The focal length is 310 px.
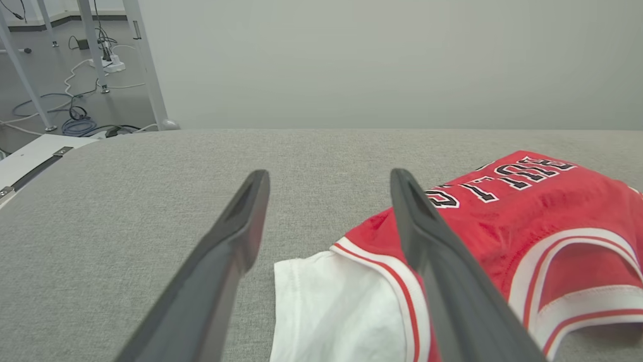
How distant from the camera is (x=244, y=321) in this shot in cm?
21.5

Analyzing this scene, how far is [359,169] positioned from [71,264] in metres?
0.282

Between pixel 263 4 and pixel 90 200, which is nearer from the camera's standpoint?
pixel 90 200

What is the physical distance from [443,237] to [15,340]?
28.3cm

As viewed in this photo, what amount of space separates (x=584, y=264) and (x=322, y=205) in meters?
0.203

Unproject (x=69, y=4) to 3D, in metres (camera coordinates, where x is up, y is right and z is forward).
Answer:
(1.513, -2.169, 2.421)

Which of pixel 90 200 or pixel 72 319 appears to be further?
pixel 90 200

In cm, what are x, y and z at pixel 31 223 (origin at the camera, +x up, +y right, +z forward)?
(-4.2, -28.4, 28.9)

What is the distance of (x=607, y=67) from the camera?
0.614 meters

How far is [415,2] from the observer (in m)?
0.532

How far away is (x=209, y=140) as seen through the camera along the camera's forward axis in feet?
1.333

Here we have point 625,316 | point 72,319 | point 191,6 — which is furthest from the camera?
point 191,6

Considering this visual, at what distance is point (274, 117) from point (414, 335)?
0.574 m

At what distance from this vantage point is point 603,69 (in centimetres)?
61.8

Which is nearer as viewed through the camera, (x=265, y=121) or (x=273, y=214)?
(x=273, y=214)

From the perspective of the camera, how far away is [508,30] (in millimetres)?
565

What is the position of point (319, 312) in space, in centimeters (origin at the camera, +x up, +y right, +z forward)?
(-9.0, -0.1, 21.7)

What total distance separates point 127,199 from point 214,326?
30.0cm

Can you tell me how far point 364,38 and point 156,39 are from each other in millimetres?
402

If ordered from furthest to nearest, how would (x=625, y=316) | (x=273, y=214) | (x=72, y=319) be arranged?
(x=273, y=214) > (x=72, y=319) > (x=625, y=316)

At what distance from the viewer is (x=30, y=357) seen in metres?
0.192

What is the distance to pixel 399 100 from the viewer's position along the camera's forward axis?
65.5 centimetres

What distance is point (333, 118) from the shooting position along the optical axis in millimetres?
679
